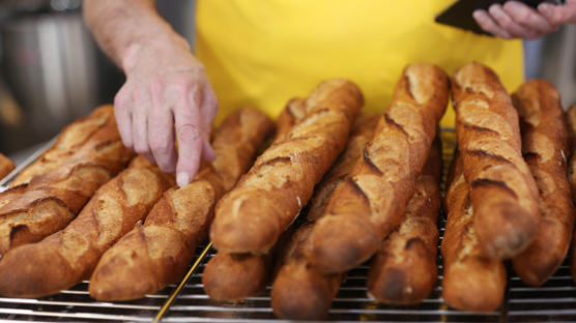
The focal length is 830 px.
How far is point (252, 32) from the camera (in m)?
1.15
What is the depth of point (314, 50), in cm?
112.8
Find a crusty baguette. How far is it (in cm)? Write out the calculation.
Location: (382, 173)
Edge pixels: (328, 272), (438, 69)
Size in pixels = √((438 - 328)² + (272 - 69)²) = 231 px
Physical size ≈ 22.0 cm
Depth = focal length · physical size / size in pixels = 830 · 22.0 / 231 = 79.0 cm
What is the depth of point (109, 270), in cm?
75.2
